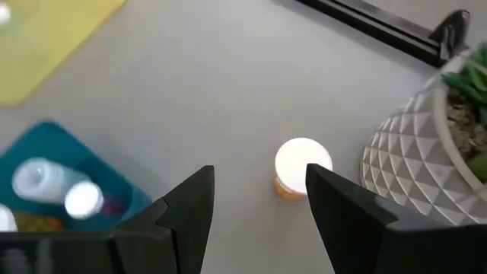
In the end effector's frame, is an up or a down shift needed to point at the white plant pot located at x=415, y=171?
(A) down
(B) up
(A)
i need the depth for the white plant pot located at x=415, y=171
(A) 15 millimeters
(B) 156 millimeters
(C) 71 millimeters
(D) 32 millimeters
(B)
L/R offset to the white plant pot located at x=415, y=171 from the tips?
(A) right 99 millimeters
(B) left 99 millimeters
(A)
